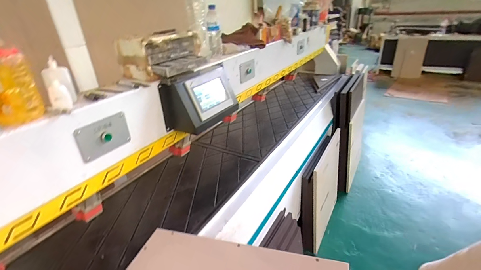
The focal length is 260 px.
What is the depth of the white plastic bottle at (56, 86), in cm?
66.9
